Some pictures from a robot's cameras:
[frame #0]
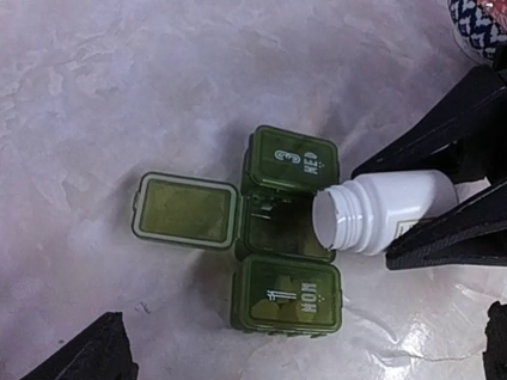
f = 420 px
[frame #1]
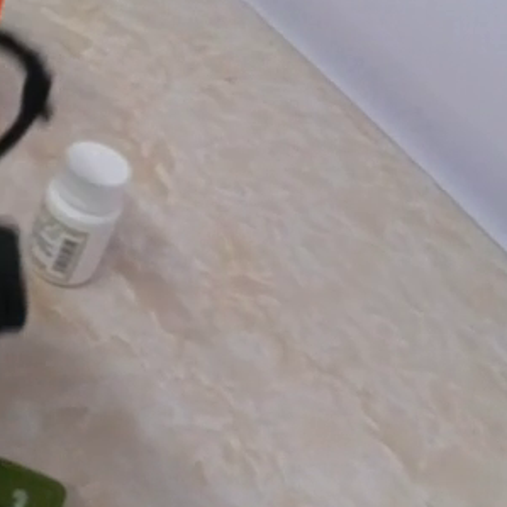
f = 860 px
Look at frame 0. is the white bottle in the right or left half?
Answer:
right
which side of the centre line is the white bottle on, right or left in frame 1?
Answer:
left
